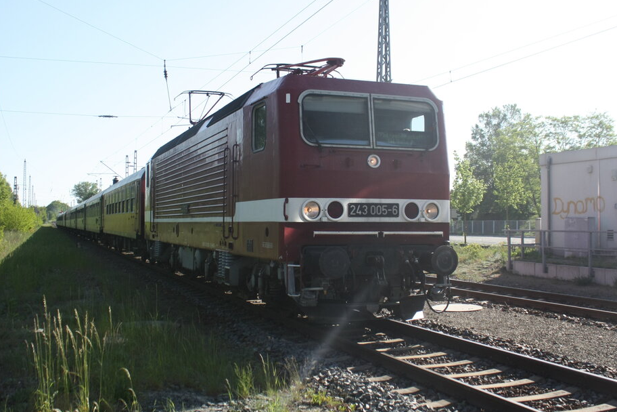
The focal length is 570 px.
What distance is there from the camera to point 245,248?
8250 mm

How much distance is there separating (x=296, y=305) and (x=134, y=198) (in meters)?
13.6

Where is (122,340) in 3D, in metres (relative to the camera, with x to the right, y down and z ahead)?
(-2.27, 1.63, 7.01)

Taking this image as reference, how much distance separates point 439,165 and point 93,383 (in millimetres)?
5152

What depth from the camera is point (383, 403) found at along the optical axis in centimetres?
495

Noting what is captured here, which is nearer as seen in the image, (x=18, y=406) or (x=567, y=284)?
(x=18, y=406)

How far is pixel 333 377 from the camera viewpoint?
18.9ft

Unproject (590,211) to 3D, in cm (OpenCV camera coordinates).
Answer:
(792, 14, 1627)

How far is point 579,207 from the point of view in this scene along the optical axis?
16.6 m

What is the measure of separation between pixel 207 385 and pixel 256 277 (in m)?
3.17

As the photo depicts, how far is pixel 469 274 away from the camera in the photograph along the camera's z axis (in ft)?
52.9

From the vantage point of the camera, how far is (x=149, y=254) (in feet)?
60.3

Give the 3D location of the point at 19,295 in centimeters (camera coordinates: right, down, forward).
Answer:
(-555, 172, 1102)

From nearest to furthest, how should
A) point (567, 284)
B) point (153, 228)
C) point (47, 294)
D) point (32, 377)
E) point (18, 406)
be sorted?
point (18, 406) → point (32, 377) → point (47, 294) → point (567, 284) → point (153, 228)

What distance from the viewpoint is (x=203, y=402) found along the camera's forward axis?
16.6ft

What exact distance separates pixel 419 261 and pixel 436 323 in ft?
4.05

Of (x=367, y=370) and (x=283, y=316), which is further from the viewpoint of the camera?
(x=283, y=316)

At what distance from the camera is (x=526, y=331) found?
26.6 feet

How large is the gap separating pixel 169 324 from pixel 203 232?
2811mm

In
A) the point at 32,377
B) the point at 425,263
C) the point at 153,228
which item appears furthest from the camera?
the point at 153,228

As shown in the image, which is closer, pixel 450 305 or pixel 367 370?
pixel 367 370

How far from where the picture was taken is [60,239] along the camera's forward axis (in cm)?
3590

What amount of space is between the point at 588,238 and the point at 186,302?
946cm
